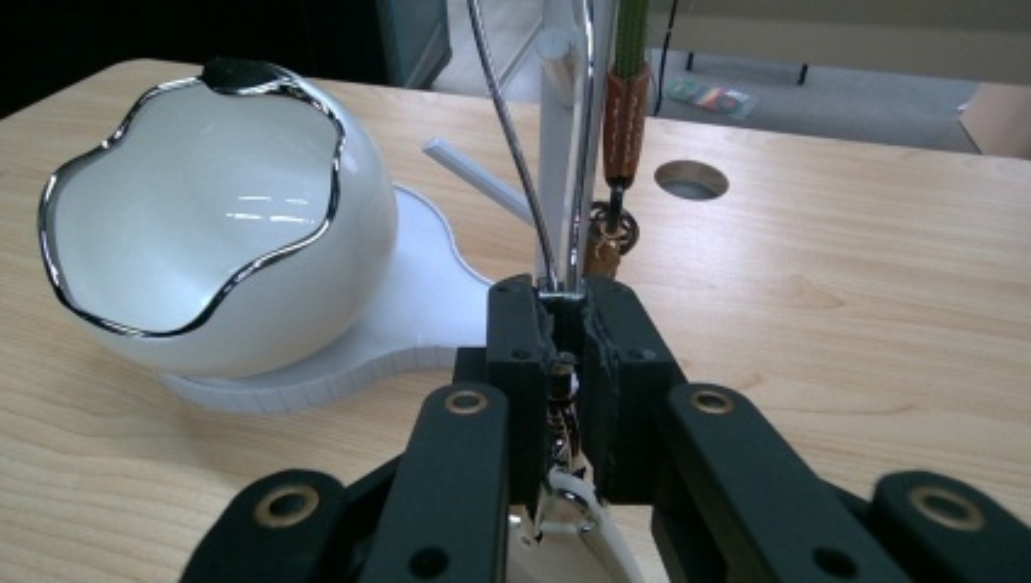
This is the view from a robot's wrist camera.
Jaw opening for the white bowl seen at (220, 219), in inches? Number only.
4.6
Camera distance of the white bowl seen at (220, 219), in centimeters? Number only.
25.8
